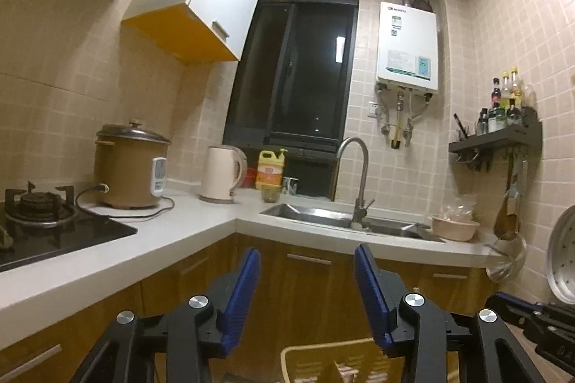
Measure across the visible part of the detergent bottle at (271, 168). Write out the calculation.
Actual span ~ 14.4 cm
Edge pixels: (258, 167), (282, 170)
Apparent span = sqrt((282 - 258)**2 + (170 - 167)**2) = 24 px
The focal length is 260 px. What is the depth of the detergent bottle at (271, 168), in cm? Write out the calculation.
Distance = focal length * actual span / apparent span = 260 * 14.4 / 24 = 156.0 cm
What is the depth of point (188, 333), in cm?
6.1
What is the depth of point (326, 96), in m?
1.433
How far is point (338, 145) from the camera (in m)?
1.415
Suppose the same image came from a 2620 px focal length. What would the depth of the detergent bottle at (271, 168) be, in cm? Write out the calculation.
Distance = focal length * actual span / apparent span = 2620 * 14.4 / 24 = 1572.0 cm
